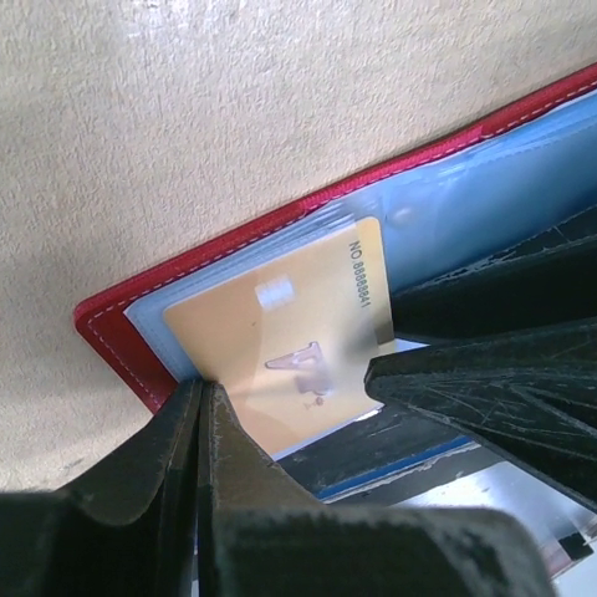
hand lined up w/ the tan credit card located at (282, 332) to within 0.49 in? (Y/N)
N

